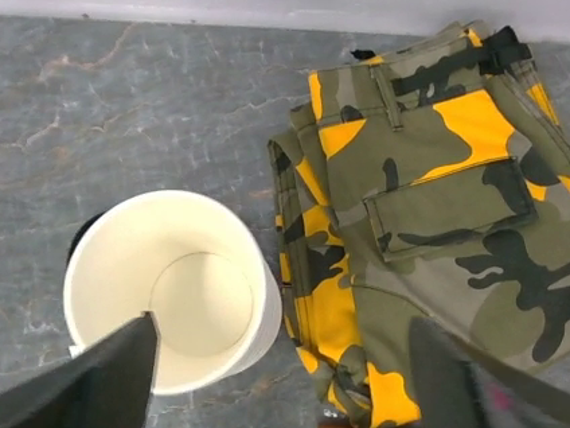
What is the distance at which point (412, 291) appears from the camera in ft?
1.38

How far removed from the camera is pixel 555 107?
1.599ft

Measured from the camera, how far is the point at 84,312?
0.757ft

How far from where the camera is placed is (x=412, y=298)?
1.371ft

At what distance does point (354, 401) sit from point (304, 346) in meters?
0.06

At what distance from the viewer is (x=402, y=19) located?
19.82 inches

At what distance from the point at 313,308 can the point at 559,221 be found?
0.21 metres

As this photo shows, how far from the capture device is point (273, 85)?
0.50 meters

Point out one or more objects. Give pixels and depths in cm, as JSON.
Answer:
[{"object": "camouflage cloth", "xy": [452, 199], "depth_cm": 43.1}]

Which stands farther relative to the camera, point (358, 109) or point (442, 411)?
point (358, 109)

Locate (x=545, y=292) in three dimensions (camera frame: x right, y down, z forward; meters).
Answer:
(0.207, 0.063, 0.411)

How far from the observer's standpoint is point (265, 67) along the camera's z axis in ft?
1.66

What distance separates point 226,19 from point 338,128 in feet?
0.58

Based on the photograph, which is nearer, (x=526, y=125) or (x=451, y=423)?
(x=451, y=423)

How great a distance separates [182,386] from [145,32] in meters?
0.40

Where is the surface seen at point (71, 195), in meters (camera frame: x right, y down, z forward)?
(-0.197, -0.016, 0.488)

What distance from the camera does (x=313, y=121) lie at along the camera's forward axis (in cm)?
45.2

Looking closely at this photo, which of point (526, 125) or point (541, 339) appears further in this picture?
point (526, 125)
